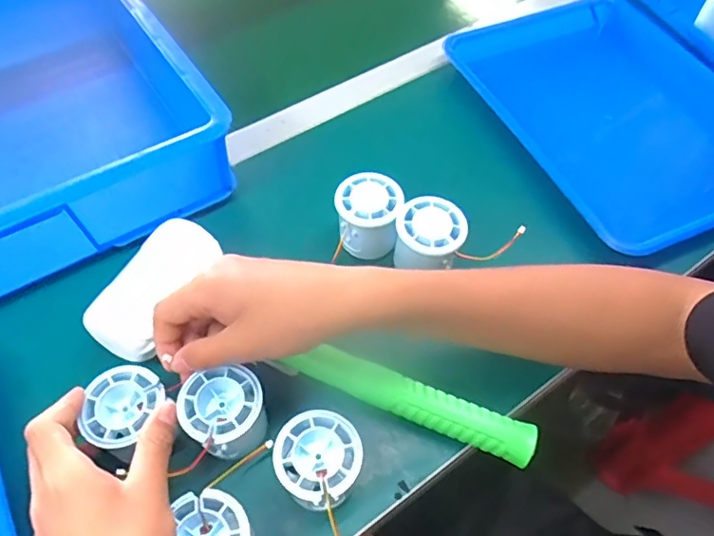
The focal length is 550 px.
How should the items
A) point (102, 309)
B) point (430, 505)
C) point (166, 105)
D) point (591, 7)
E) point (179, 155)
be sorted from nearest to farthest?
point (102, 309) → point (179, 155) → point (430, 505) → point (166, 105) → point (591, 7)

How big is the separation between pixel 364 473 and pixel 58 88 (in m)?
0.534

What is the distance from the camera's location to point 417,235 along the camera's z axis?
437 millimetres

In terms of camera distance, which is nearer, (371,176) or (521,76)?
(371,176)

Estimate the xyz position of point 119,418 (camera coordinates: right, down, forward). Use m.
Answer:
(-0.160, 0.101, 0.368)

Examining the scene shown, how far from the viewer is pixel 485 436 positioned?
14.95 inches

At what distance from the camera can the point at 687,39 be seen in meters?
0.646

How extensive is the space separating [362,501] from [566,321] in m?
0.185

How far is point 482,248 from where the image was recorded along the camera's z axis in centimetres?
55.1

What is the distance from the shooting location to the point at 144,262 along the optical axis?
430mm

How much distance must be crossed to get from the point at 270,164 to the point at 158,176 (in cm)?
13.7

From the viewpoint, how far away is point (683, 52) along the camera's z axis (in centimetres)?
62.7

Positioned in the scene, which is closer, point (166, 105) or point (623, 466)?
point (166, 105)

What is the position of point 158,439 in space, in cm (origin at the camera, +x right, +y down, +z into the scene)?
(-12.3, 10.6, 34.0)

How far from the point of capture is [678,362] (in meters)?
0.362

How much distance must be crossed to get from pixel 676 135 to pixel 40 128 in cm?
71.7

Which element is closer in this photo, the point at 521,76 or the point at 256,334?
the point at 256,334

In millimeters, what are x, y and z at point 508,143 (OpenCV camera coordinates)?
(151, -124, 545)

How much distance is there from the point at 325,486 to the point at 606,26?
2.155 ft

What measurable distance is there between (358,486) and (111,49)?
581mm

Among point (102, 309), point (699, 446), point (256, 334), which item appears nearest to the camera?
point (256, 334)

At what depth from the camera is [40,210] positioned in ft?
1.350

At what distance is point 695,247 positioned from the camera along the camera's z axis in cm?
49.6
